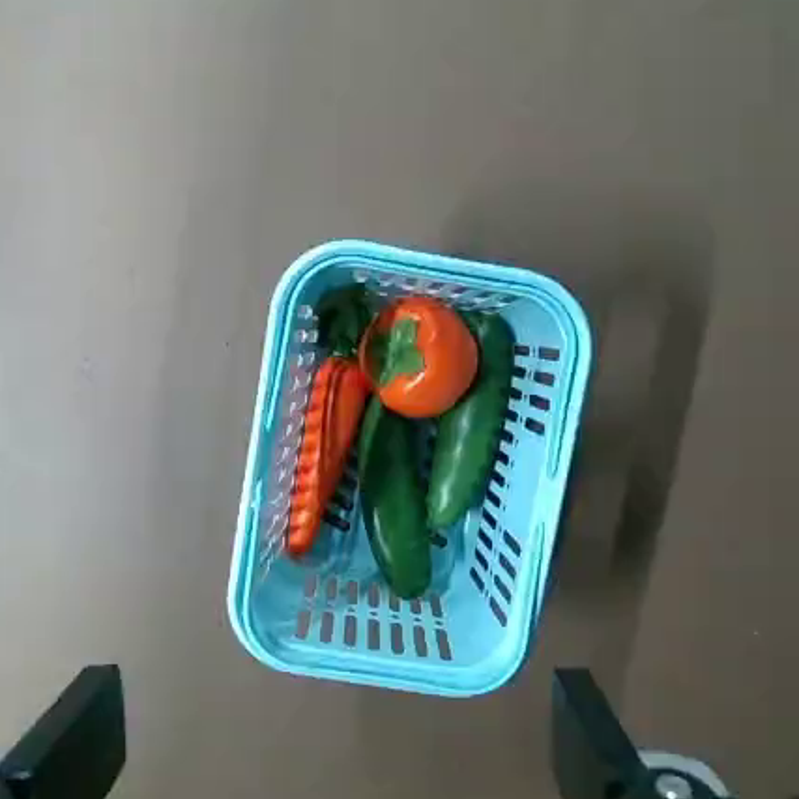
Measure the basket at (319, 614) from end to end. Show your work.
Physical size ≈ 27.3 cm
Edges: (369, 684), (444, 257)
Size in pixels = √((444 − 369)² + (684 − 257)²) = 434 px
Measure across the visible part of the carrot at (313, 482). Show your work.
Physical size ≈ 16.7 cm
Edges: (294, 555), (347, 360)
Size in pixels = √((347 − 294)² + (555 − 360)²) = 202 px
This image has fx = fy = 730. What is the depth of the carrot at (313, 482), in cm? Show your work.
Distance = focal length × physical size ÷ size in pixels = 730 × 16.7 ÷ 202 = 60.4 cm
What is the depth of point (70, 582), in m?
0.611
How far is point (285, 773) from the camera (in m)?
0.638
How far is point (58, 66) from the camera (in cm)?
55.6
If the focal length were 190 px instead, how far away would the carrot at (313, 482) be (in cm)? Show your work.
Distance = focal length × physical size ÷ size in pixels = 190 × 16.7 ÷ 202 = 15.7 cm
